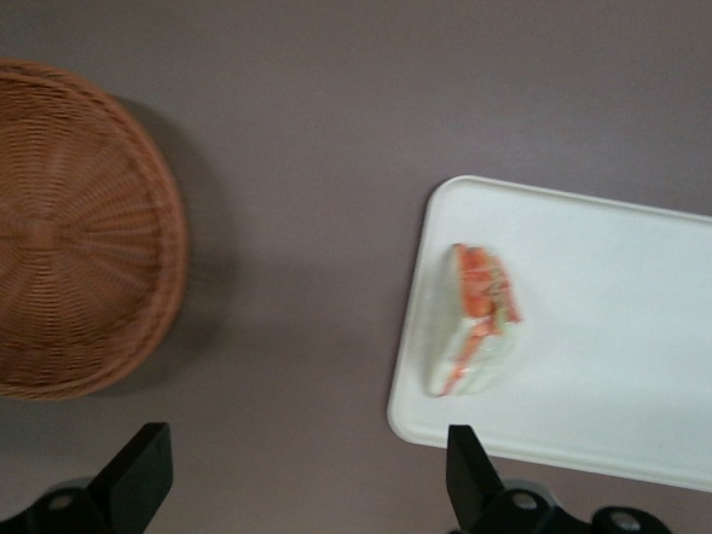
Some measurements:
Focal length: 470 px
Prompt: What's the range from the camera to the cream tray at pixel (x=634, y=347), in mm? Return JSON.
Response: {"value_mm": 458}

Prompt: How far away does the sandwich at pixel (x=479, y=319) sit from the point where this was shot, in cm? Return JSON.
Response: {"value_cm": 35.5}

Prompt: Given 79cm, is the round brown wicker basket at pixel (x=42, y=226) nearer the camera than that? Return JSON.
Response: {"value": true}

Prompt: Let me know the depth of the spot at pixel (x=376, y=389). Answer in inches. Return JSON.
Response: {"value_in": 18.4}

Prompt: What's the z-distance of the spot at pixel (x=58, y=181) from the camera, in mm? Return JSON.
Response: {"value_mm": 426}

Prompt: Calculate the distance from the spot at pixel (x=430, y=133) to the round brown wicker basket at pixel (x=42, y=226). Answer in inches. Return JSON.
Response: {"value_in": 14.6}

